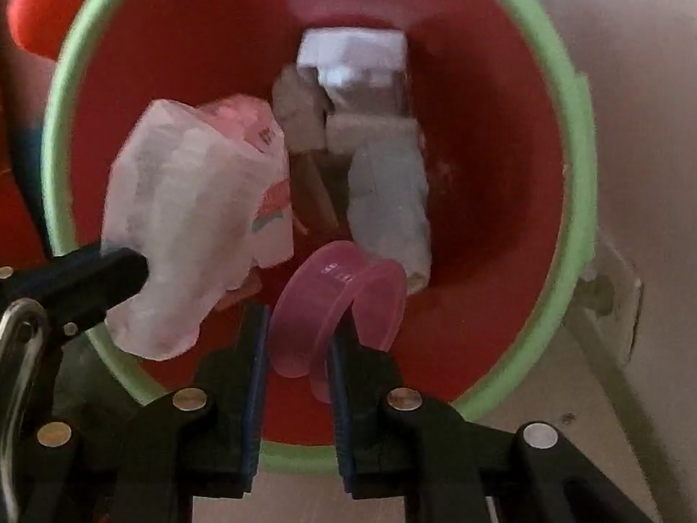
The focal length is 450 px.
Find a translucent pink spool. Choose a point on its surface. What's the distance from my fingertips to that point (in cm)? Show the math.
Where the fingertips would meet: pixel (304, 322), depth: about 12.9 cm
Translucent pink spool: pixel (342, 277), depth: about 12.4 cm
Forward = object depth - fingertip depth = 12.4 - 12.9 = -0.5 cm
Right of the fingertips: about 1.1 cm
Down from the fingertips: about -1.5 cm
Straight-line distance = sqrt(forward^2 + right^2 + down^2) = sqrt((-0.5)^2 + 1.1^2 + (-1.5)^2) = 1.9 cm
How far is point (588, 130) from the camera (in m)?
0.135
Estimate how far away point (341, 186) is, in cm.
36.9
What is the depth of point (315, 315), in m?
0.118
